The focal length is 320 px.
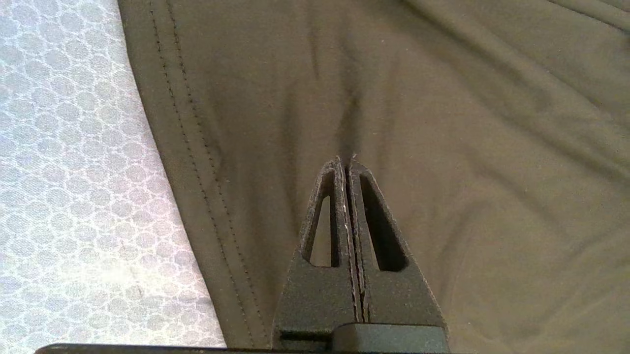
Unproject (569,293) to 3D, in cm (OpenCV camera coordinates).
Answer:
(17.5, 7.7, 21.8)

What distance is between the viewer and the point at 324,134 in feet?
0.505

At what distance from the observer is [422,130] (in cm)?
17.6

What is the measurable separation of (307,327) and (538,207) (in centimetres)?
20.0

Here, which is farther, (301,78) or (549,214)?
(549,214)

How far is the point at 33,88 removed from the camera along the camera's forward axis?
11.5cm

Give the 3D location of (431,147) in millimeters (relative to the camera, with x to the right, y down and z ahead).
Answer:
(65, -19, 179)

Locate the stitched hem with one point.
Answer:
(188, 147)

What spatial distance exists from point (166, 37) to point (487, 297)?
223mm

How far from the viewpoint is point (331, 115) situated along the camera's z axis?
15.4 cm

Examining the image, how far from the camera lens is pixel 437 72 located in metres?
0.172

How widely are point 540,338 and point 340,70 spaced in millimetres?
224

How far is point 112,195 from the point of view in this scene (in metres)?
0.127

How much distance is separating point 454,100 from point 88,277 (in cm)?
19.5

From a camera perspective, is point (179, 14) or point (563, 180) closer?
point (179, 14)

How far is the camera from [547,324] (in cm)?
21.7

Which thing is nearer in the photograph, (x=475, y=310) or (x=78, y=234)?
(x=78, y=234)

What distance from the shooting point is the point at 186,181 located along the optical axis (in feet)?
0.442
